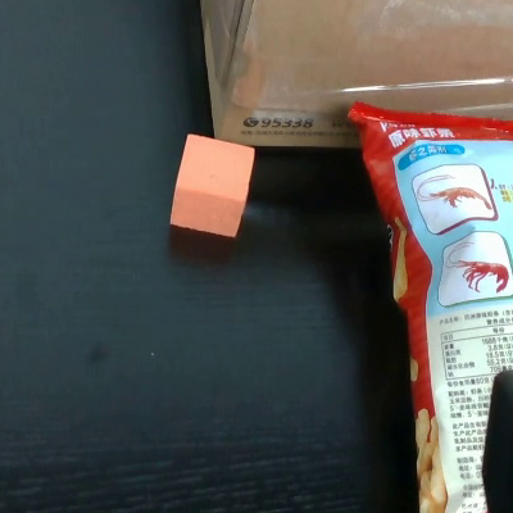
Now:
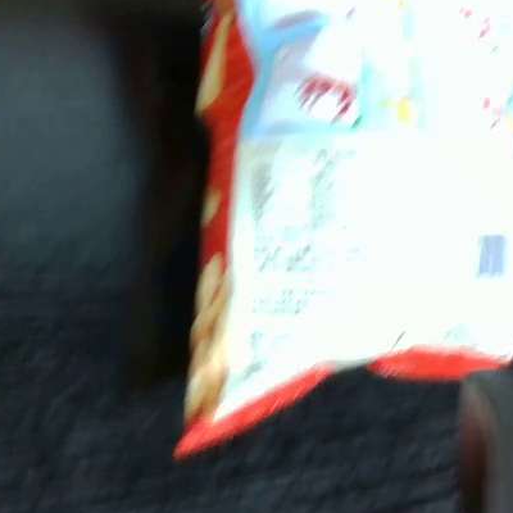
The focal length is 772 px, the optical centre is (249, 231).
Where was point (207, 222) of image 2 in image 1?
[413, 383]
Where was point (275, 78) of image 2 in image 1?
[445, 270]
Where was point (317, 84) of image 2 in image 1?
[478, 268]
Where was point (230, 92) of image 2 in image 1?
[414, 284]
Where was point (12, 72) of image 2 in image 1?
[257, 295]
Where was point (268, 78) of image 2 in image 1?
[441, 270]
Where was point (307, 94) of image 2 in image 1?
[471, 277]
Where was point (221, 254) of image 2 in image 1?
[426, 406]
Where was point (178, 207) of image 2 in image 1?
[390, 380]
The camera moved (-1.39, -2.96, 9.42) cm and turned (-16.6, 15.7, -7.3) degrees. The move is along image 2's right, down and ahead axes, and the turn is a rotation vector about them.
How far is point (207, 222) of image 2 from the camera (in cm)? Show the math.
Match in image 1: (413, 383)
Lens distortion: small
Corrected for the turn = (413, 383) rotated by (16.6, -15.7, 7.3) degrees = (191, 161)
Parallax in y = 161 - 222 = -61 px
Pixels from centre = 161 - 231 = -70 px
Depth = (focal length × move down - pixels from centre × move ahead) / parallax = (772 × (-2.96) - (-70) × 9.42) / (-61) = (-2285.12 - (-659.4)) / (-61) = -1625.72 / (-61) = 26.7 cm
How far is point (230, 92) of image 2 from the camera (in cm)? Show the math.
Match in image 1: (414, 284)
Lens distortion: small
Corrected for the turn = (414, 284) rotated by (16.6, -15.7, 7.3) degrees = (207, 65)
Parallax in y = 65 - 92 = -27 px
Pixels from centre = 65 - 231 = -166 px
Depth = (focal length × move down - pixels from centre × move ahead) / parallax = (772 × (-2.96) - (-166) × 9.42) / (-27) = (-2285.12 - (-1563.72)) / (-27) = -721.4 / (-27) = 26.7 cm
